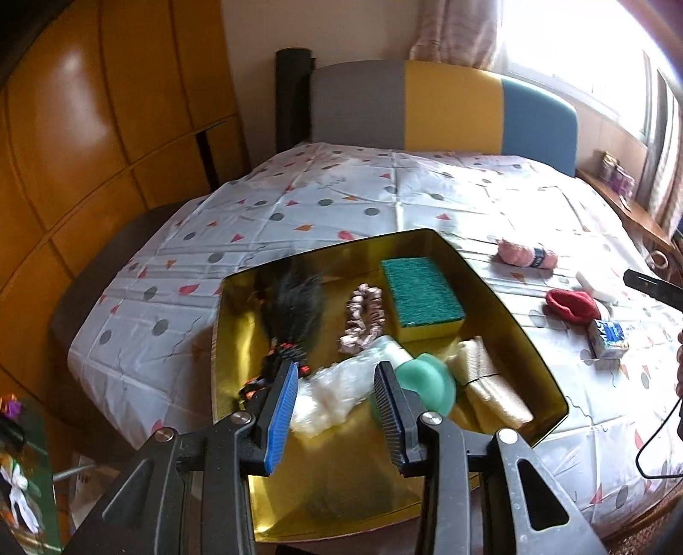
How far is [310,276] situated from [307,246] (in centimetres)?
11.2

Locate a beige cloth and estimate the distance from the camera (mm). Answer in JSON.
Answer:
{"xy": [490, 384], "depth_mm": 192}

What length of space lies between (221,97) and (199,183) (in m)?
0.489

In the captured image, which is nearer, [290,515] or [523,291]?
[290,515]

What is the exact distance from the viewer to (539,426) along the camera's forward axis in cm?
16.4

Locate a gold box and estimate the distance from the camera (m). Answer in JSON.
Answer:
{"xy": [334, 473], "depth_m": 0.181}

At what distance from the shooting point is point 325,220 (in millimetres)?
442

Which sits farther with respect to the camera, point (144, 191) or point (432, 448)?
point (144, 191)

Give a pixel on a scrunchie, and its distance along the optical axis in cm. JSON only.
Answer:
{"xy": [363, 318], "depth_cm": 27.1}

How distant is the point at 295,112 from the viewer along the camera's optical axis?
90.1cm

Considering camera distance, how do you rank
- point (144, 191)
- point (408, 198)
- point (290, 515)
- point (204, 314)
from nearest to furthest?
point (290, 515), point (204, 314), point (408, 198), point (144, 191)

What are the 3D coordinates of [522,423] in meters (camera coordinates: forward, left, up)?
(0.150, -0.147, -0.098)

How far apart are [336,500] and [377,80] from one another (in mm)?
1123

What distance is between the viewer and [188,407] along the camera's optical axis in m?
0.229

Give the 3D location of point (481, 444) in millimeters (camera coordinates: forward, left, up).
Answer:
(65, -46, -46)

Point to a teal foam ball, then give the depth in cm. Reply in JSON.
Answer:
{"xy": [429, 386], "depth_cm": 19.5}

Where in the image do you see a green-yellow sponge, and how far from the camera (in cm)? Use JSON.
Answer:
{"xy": [421, 294], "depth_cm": 26.4}

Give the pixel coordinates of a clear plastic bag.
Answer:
[333, 392]

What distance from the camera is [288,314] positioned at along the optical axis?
0.829ft

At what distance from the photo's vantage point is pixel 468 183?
1.820ft

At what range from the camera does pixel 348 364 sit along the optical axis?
20.4 centimetres

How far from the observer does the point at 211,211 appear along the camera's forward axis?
54.6 centimetres

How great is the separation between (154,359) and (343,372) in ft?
0.823
